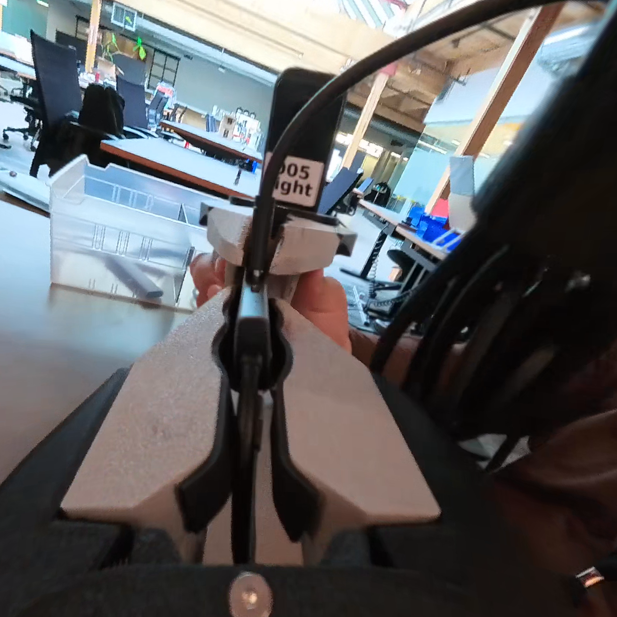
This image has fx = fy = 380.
Which one is closer up, pixel column 317, row 226 or pixel column 473, row 23?
A) pixel column 473, row 23
B) pixel column 317, row 226
A)
Compare the depth of pixel column 230, row 147 and pixel column 206, row 259. Which is farther?
A) pixel column 206, row 259
B) pixel column 230, row 147
B)
Give the depth of pixel column 463, row 273 relative to the camera.
A) 1.2 centimeters
B) 5.4 centimeters
C) 11.3 centimeters
D) 2.5 centimeters
C)
Distance of pixel column 70, row 96 from the lens?
A) 363.6 centimeters
B) 195.3 centimeters
C) 104.9 centimeters
D) 56.3 centimeters
B)
Is pixel column 309, row 605 nearer than 3 centimeters to the camera or not?
A) Yes
B) No
B)
